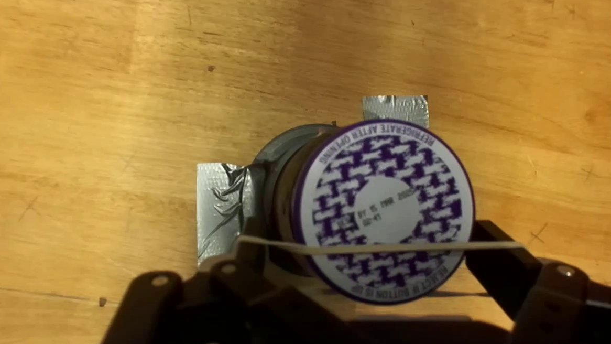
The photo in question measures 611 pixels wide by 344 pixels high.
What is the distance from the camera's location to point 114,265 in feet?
0.808

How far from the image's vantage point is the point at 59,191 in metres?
0.244

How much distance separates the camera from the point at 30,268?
23.9cm

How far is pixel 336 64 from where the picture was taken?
0.273 metres

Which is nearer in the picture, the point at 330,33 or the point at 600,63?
the point at 330,33

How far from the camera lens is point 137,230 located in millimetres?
249

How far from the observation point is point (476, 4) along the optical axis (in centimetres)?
29.0

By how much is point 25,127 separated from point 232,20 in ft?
0.495

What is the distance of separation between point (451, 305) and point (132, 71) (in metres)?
0.274

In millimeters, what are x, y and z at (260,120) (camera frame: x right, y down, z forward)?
(-31, -35, 264)

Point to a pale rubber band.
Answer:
(403, 247)

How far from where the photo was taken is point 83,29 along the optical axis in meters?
0.250

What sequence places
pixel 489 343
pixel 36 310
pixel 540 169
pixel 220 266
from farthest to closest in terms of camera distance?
pixel 540 169
pixel 36 310
pixel 220 266
pixel 489 343

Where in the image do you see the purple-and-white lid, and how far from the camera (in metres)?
(388,202), 0.136 metres

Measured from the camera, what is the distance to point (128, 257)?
24.8 cm

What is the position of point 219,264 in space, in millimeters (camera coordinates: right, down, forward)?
(-26, 28, 115)

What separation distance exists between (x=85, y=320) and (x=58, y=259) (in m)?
0.043

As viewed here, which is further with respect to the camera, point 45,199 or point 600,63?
point 600,63

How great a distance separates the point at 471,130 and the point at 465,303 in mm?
125
